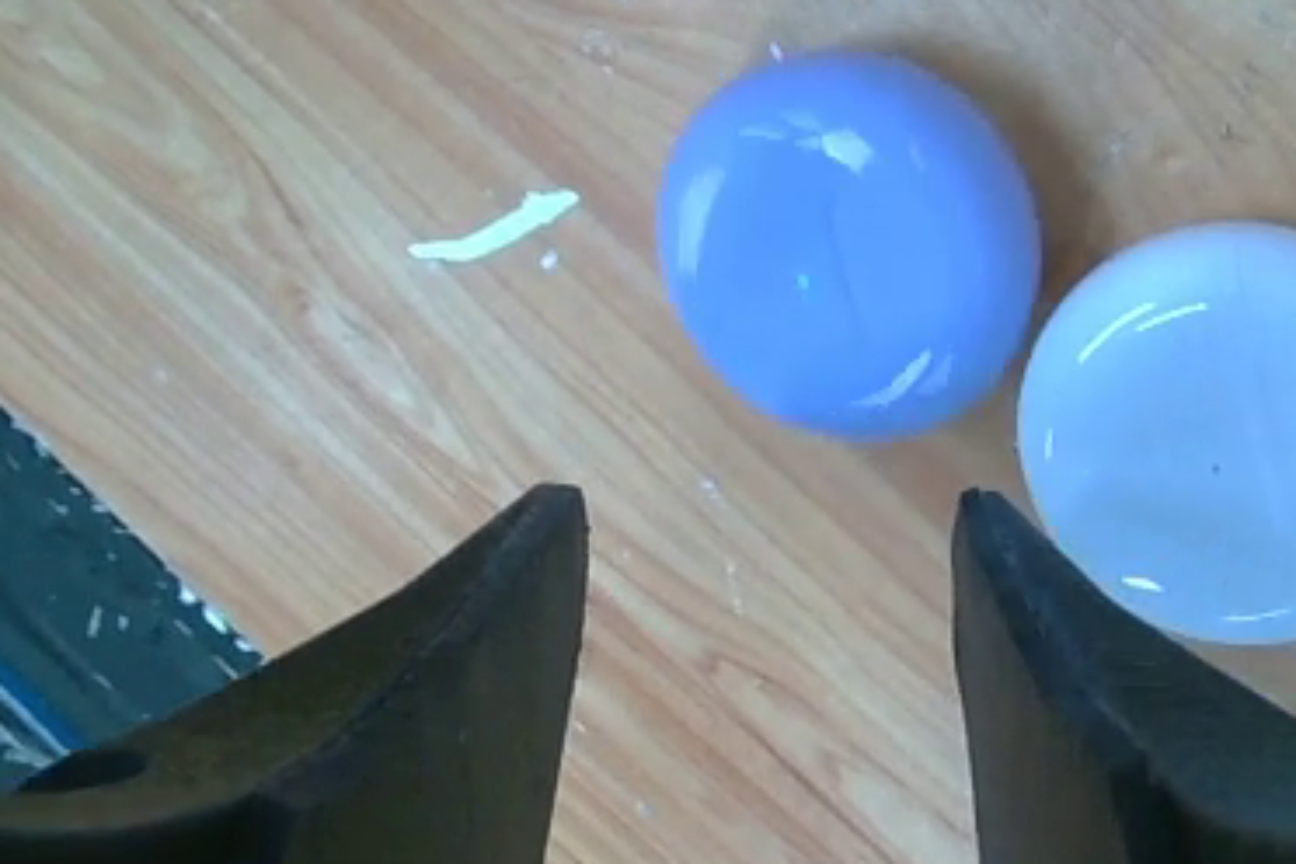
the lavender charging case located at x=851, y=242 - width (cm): 5
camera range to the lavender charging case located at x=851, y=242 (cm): 16
